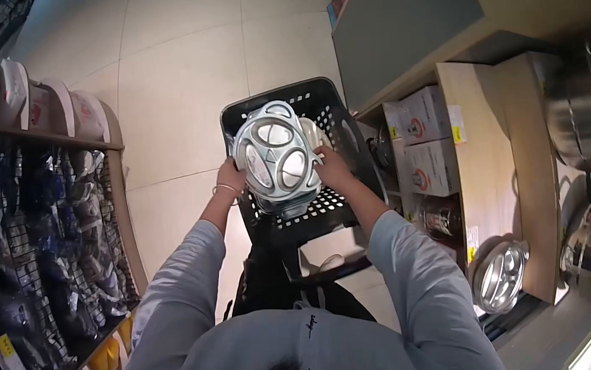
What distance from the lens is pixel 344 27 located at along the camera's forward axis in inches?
41.22

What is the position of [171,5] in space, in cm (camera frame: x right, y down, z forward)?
(-83.8, -112.9, 124.9)

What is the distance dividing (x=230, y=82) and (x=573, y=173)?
1.496 metres

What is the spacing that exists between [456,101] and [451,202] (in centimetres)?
35.4

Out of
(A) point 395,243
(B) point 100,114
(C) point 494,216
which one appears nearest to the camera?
(A) point 395,243

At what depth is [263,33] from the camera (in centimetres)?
126.8

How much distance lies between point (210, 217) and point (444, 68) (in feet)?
1.995

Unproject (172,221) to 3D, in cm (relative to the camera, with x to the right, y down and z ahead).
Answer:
(-66.9, 19.0, 129.8)

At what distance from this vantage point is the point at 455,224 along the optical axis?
2.261ft

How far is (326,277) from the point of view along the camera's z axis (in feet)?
1.670

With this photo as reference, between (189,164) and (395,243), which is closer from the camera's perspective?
(395,243)

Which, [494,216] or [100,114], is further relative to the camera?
[100,114]

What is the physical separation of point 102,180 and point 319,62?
1285 mm

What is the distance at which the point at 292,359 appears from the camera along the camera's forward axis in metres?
0.236

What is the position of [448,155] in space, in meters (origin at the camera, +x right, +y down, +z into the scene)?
(0.435, -0.087, 0.656)

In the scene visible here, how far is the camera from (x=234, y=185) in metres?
0.521

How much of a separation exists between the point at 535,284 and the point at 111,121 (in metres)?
2.017

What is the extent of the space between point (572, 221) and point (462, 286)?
0.516m

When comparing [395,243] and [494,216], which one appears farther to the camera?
[494,216]

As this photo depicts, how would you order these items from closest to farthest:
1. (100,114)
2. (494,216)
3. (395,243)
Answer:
1. (395,243)
2. (494,216)
3. (100,114)

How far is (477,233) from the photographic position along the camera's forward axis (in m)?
0.534

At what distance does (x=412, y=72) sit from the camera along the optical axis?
0.591 meters

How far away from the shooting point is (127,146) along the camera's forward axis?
125.2 centimetres
